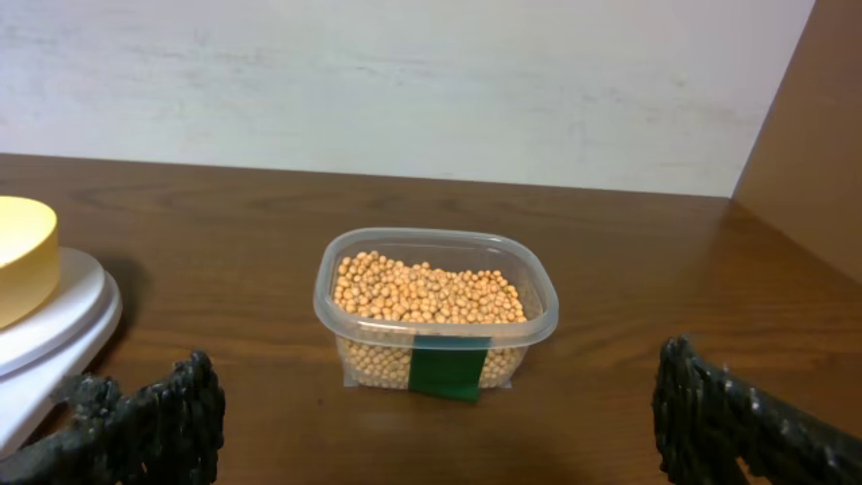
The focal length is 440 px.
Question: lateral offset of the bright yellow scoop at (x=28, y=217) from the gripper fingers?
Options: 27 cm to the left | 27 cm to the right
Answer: 27 cm to the left

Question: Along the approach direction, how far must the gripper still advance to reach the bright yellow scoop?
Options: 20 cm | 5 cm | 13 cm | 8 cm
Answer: 20 cm

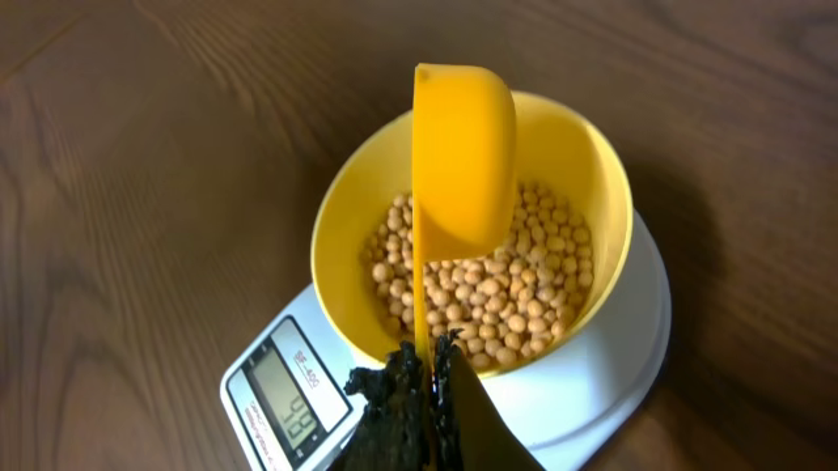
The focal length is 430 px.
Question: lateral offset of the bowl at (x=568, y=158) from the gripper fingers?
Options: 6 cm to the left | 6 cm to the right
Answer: 6 cm to the right

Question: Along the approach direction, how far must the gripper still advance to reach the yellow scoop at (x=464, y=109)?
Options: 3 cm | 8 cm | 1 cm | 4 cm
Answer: 4 cm

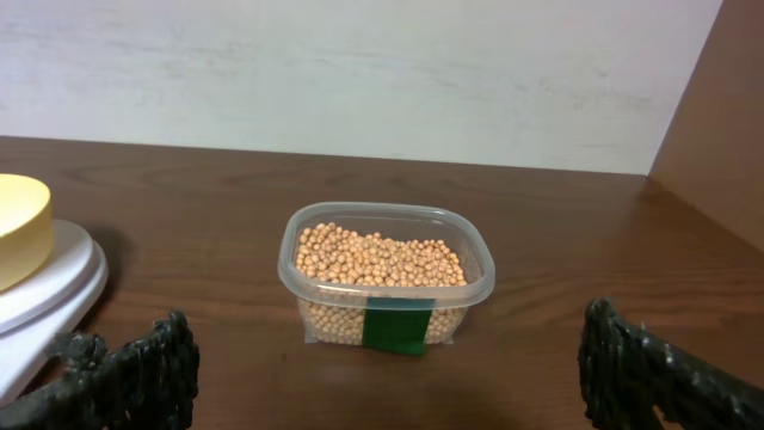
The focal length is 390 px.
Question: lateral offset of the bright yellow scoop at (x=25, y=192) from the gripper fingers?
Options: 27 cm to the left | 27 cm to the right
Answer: 27 cm to the left

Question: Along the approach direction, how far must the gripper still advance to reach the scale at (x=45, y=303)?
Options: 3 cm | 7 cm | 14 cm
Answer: 14 cm

